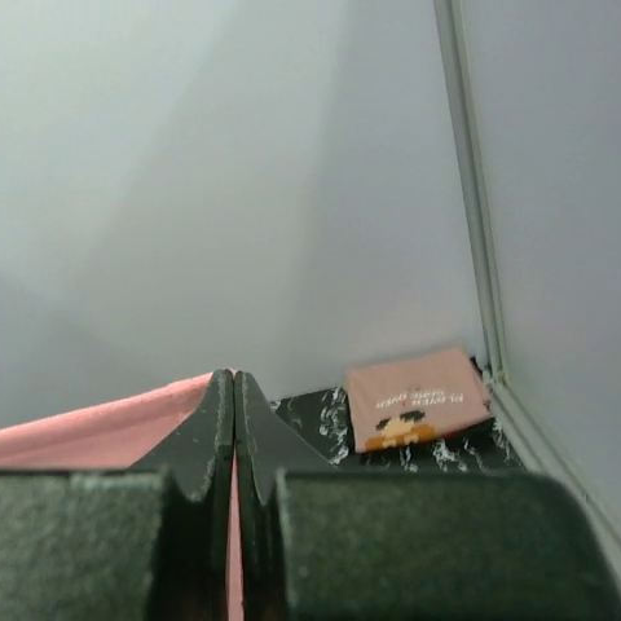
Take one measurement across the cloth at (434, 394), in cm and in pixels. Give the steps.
Physical size ≈ 22.4 cm
Edge pixels: (349, 413), (482, 385)
Size in pixels = √((482 - 349)² + (413 - 385)²) = 136 px
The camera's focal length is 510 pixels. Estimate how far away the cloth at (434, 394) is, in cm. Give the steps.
Distance from the camera = focal length · physical size / size in pixels = 510 · 22.4 / 136 = 84.0 cm
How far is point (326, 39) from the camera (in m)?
0.770
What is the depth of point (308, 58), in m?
0.784
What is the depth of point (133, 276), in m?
0.965
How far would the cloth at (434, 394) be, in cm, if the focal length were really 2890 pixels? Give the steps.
Distance from the camera = focal length · physical size / size in pixels = 2890 · 22.4 / 136 = 476.0 cm
